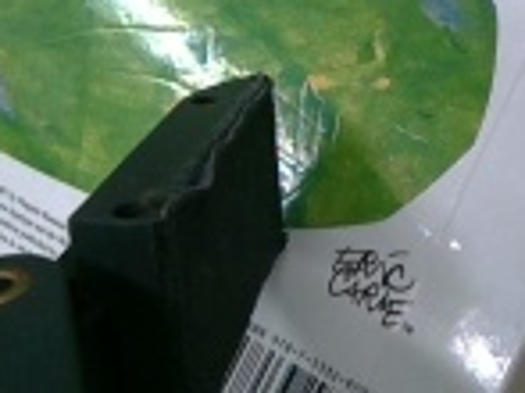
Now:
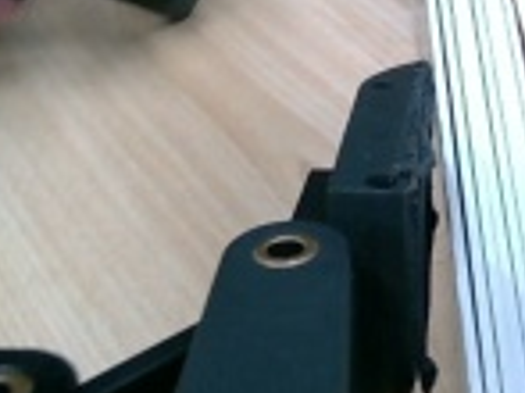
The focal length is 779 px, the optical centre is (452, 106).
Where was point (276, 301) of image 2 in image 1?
on the gripper
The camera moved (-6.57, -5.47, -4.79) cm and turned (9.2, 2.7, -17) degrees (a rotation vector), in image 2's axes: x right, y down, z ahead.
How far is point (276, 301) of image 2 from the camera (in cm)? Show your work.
In image 1: it moves with the camera, so can't triangulate
Depth ≈ 6.5 cm
